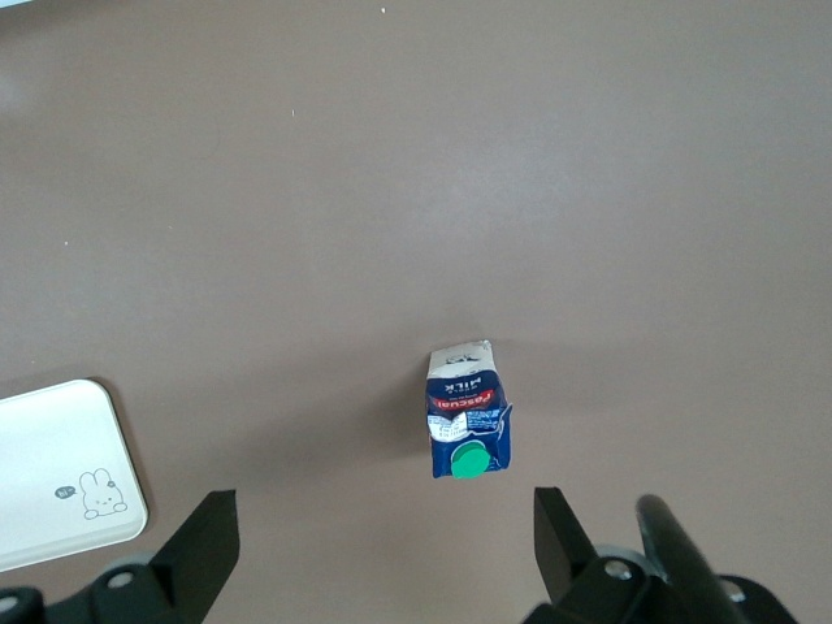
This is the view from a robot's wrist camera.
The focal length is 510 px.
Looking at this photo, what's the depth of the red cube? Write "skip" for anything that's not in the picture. skip
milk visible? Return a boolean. True
